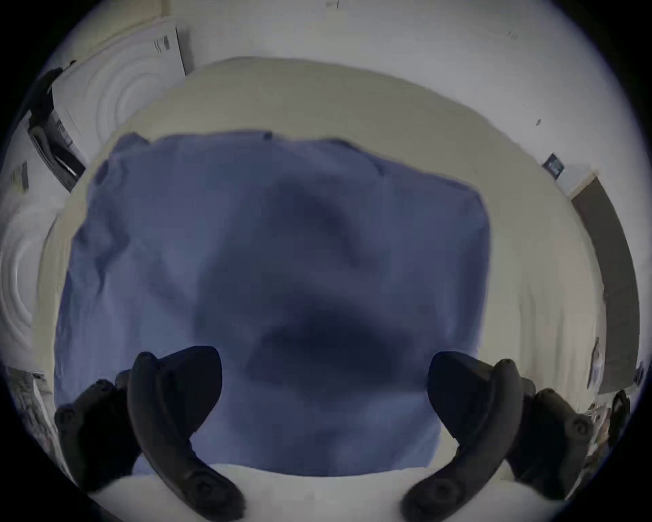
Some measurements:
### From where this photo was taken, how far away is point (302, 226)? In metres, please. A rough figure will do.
0.15

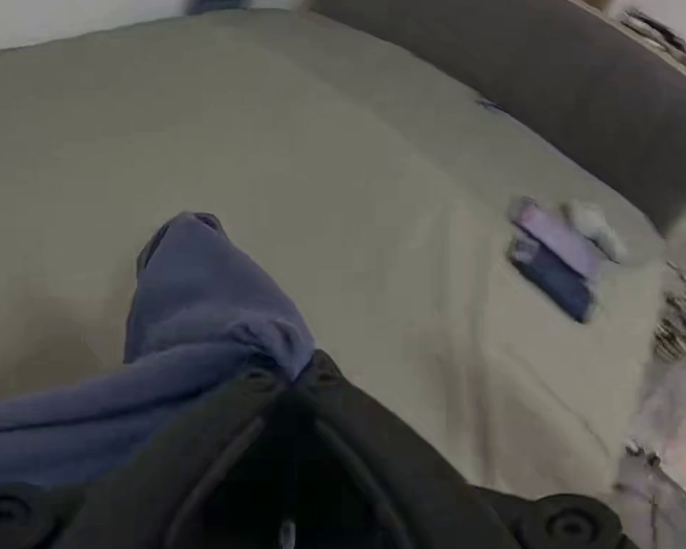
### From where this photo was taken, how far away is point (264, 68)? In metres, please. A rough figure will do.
0.68

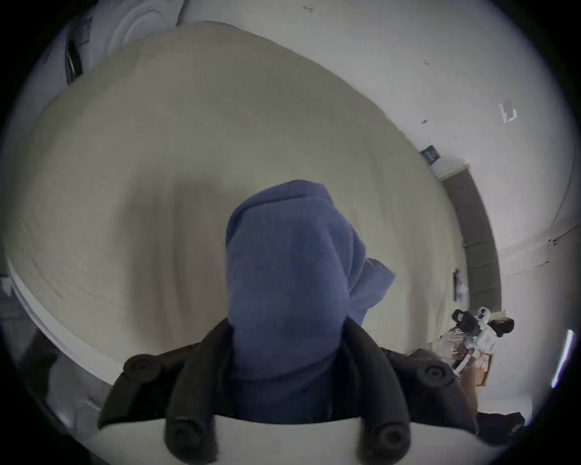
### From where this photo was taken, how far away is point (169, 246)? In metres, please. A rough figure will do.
0.14

